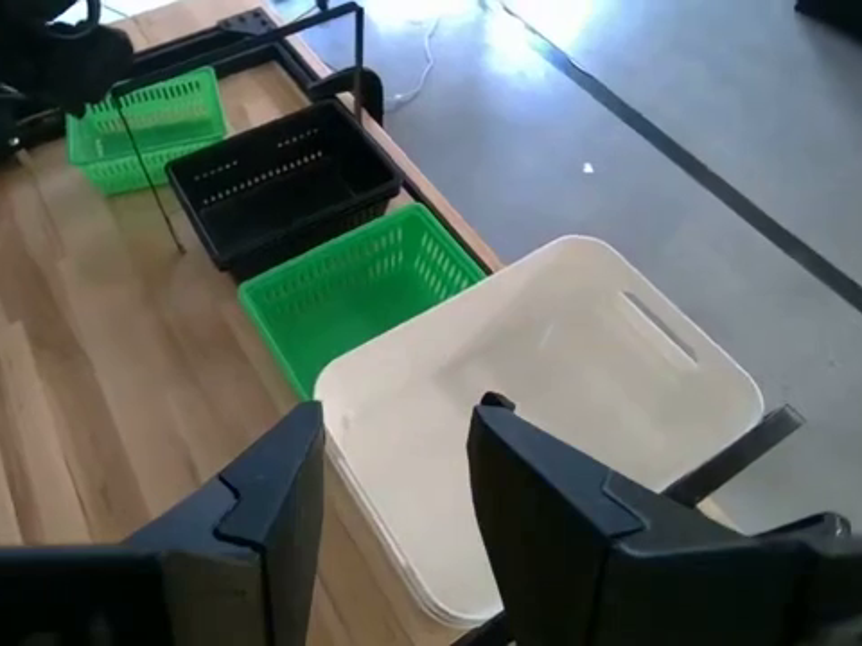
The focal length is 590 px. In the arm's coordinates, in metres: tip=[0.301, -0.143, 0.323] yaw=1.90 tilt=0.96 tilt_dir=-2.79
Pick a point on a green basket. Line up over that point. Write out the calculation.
Green basket: pixel (343, 293)
Where the gripper would land: (377, 636)
Error right in the image ≈ -0.020 m
Error up in the image ≈ 0.232 m
Image right, in the arm's axes = (cos(yaw), sin(yaw)) = (cos(1.90), sin(1.90)) = (-0.323, 0.946)
Image up, in the arm's axes = (-sin(yaw), cos(yaw)) = (-0.946, -0.323)
Move = error right · image right + error up · image up = -0.020 · (-0.323, 0.946) + 0.232 · (-0.946, -0.323) = (-0.213, -0.094) m
New position = tip + move = (0.301, -0.143) + (-0.213, -0.094) = (0.088, -0.237) m
Length of the move = √((-0.213)² + (-0.094)²) = 0.233 m
Lined up before the move (within 0.02 m)? 0.233 ≥ 0.02, so no
